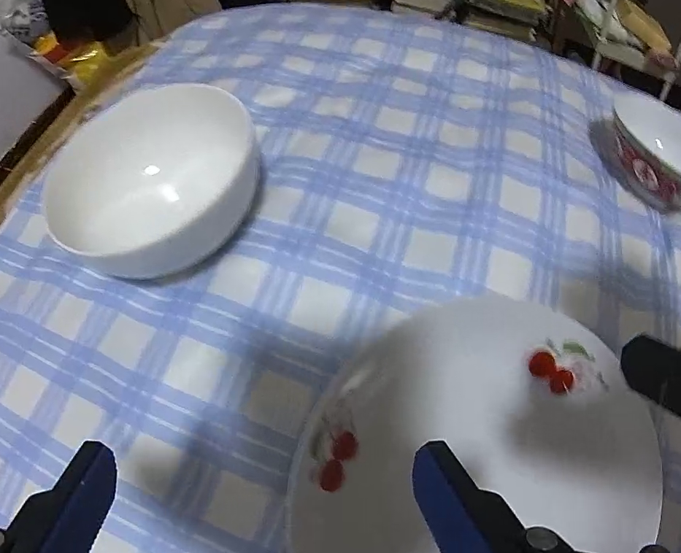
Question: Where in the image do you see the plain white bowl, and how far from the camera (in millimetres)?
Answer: <155, 182>, 295 mm

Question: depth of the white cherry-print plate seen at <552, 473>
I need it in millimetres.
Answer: The depth is 197 mm.

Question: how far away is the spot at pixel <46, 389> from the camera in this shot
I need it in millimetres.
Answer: About 220 mm from the camera.

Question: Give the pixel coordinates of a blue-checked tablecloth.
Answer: <382, 160>

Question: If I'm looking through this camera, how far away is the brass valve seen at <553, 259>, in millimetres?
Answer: I don't see the brass valve anywhere in the frame.

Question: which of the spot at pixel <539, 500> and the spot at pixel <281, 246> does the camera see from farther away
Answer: It would be the spot at pixel <281, 246>.

